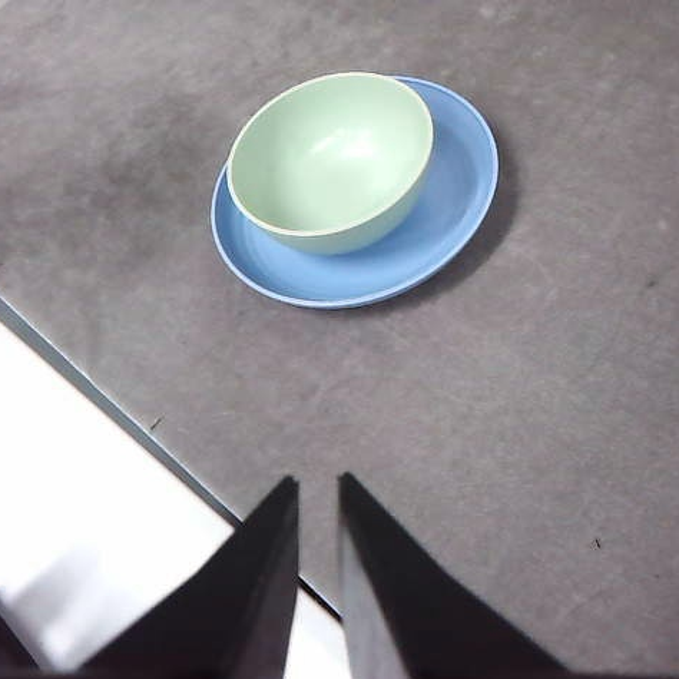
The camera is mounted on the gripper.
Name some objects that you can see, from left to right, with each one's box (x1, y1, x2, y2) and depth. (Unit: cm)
1. blue plate: [211, 77, 499, 309], 42.8 cm
2. light green bowl: [228, 73, 433, 254], 46.9 cm

